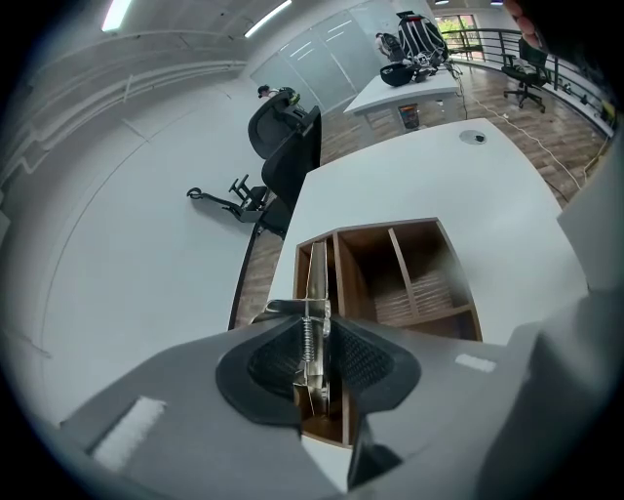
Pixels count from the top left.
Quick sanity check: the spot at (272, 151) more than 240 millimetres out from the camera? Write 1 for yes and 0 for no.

1

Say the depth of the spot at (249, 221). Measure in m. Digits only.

0.859

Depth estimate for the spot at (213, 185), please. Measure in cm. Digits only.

138.0

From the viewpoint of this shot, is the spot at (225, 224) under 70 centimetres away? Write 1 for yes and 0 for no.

0

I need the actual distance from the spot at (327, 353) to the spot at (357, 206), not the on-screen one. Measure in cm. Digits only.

27.2

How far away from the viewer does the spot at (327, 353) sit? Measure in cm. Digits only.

8.8

